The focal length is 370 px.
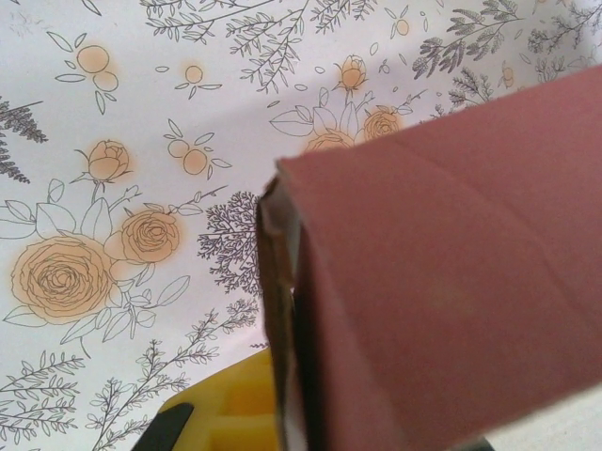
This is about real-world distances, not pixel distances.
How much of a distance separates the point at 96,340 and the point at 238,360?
7.4cm

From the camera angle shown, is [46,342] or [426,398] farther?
[46,342]

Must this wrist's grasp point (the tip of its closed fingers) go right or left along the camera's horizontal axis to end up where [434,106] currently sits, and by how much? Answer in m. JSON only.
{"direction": "right", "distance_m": 0.084}

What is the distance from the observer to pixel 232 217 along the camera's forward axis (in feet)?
0.643

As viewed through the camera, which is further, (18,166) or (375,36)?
(375,36)

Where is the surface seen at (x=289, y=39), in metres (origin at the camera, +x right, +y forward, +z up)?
(-0.008, 0.196, 0.100)

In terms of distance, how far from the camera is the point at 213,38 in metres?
0.180

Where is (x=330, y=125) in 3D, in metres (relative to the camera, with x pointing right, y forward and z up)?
(0.015, 0.213, 0.059)

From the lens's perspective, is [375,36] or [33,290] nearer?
[33,290]

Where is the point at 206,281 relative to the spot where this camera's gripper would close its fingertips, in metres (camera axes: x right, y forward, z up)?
(-0.054, 0.101, 0.005)

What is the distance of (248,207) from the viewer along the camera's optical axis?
0.199 m

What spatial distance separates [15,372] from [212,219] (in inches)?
4.39

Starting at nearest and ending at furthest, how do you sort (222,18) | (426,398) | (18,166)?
(426,398)
(18,166)
(222,18)

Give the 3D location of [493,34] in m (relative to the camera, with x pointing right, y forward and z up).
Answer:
(0.134, 0.256, 0.136)

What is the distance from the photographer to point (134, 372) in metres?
0.186

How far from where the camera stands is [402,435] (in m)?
0.059

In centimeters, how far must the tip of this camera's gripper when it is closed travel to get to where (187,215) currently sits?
11.8

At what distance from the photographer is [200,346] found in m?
0.198

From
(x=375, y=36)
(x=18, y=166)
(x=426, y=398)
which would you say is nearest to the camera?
(x=426, y=398)

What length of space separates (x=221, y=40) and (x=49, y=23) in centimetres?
7.2

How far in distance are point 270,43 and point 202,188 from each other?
84 mm

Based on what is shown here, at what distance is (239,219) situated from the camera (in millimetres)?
198

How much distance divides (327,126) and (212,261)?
10.1cm

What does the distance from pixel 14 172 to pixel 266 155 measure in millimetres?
113

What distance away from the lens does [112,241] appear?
0.569ft

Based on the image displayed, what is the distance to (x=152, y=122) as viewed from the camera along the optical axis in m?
0.174

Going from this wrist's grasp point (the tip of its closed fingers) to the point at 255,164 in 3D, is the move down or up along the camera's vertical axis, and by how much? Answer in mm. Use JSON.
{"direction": "up", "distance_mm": 67}
